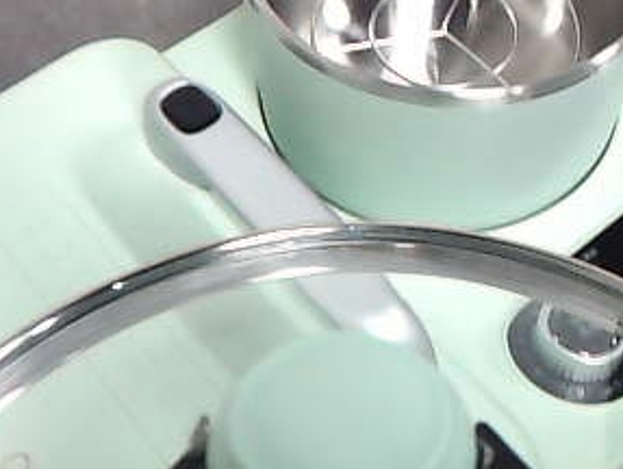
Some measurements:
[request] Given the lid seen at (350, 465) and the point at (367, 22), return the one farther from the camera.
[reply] The point at (367, 22) is farther.
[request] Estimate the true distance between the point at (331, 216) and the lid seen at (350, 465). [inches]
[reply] About 8.2in.
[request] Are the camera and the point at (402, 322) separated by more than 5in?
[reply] Yep.
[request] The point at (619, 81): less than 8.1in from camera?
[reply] Nope.
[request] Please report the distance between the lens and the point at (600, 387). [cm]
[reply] Roughly 34.2cm from the viewpoint.
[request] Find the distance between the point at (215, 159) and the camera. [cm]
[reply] The depth is 32.6cm.
